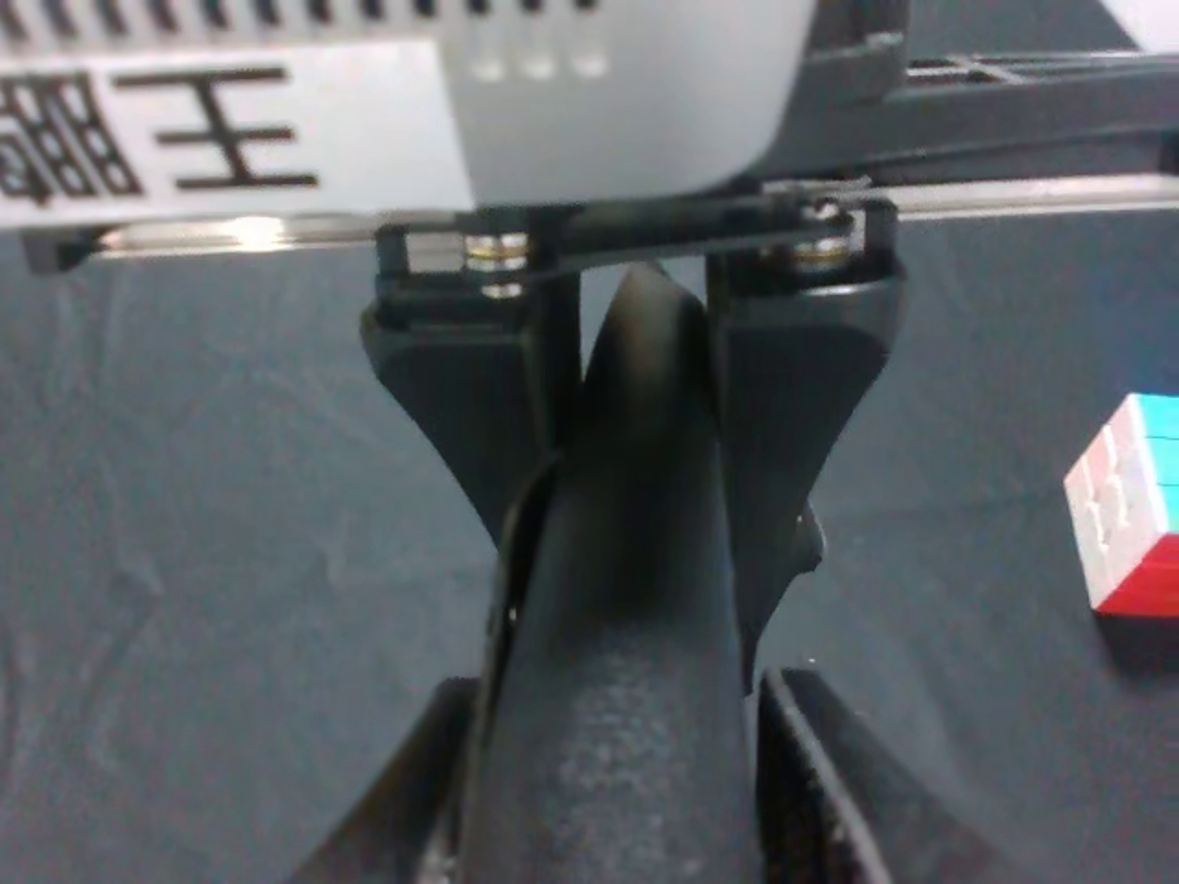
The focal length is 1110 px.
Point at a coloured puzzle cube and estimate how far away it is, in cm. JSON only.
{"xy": [1133, 507], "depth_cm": 36.4}
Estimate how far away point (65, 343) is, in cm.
41.3
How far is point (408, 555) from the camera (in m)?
0.379
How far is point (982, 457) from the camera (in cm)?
42.8
